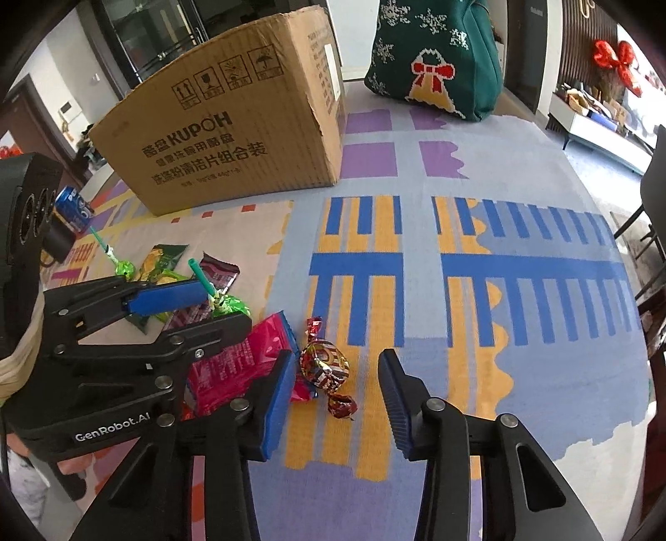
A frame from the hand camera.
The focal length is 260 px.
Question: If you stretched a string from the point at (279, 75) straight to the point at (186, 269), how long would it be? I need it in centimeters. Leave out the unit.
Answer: 17.1

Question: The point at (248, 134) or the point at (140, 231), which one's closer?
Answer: point at (248, 134)

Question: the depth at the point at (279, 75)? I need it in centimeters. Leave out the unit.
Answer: 11.4

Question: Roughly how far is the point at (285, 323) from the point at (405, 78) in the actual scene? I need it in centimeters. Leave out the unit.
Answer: 29.9

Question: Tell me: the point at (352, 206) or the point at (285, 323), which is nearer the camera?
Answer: point at (285, 323)

